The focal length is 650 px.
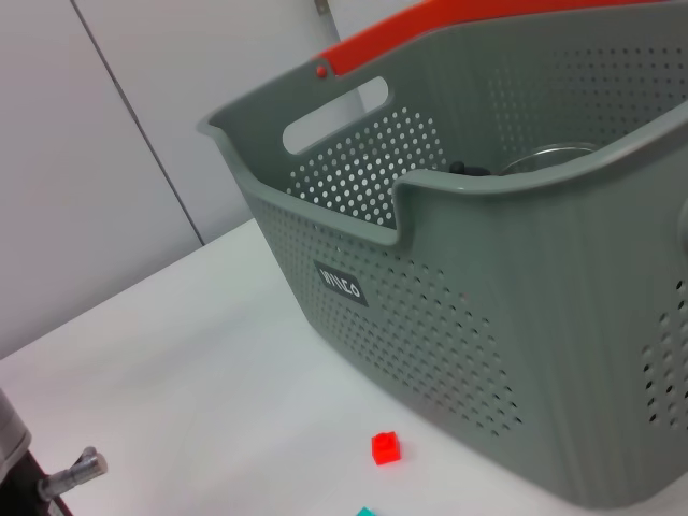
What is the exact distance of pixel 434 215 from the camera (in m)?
0.258

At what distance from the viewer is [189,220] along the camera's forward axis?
81.4cm

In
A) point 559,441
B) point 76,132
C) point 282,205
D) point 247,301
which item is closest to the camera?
point 559,441

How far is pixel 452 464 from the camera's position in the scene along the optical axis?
1.246 feet

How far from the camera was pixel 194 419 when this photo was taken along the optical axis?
0.505 metres

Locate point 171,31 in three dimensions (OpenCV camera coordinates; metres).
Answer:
(-0.201, -0.258, 0.737)

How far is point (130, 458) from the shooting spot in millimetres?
493

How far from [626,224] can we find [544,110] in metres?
0.326

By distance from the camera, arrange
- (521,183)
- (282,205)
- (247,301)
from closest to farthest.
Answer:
(521,183), (282,205), (247,301)

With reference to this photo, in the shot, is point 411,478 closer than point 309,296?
Yes

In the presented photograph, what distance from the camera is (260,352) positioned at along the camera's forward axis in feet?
1.801

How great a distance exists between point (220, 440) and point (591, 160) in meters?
0.352

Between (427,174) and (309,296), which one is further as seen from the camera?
(309,296)

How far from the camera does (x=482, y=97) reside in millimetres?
571

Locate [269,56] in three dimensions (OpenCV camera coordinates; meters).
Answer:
(-0.098, -0.248, 0.792)

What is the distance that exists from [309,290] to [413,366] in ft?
0.398

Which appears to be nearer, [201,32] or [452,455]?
[452,455]

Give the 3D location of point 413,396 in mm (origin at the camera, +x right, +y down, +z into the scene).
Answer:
(38, 82, 397)

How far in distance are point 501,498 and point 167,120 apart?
0.585 meters

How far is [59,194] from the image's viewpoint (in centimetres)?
73.3

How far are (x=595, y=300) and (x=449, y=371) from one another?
0.353 feet

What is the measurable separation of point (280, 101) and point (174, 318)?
0.859 ft

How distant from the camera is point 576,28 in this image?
466mm
